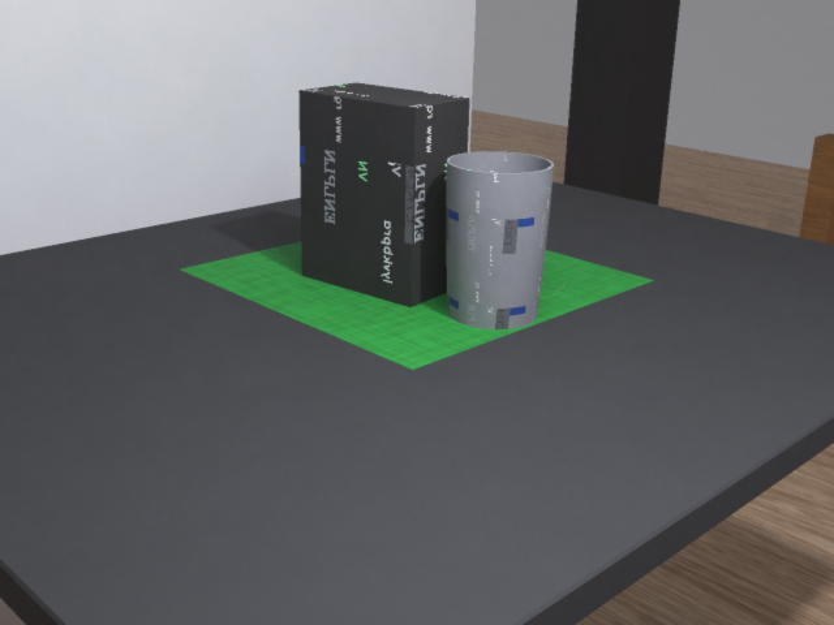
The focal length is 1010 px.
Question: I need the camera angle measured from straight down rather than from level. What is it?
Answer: roughly 70°

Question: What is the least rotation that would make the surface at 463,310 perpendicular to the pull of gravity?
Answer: roughly 86°

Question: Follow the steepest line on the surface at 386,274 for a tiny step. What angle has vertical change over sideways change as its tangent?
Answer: roughly 90°

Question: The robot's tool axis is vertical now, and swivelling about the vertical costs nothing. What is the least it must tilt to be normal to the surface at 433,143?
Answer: roughly 90°

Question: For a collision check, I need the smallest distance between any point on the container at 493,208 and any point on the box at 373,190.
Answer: roughly 2.0cm

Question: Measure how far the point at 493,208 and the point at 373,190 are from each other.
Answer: roughly 14.2cm

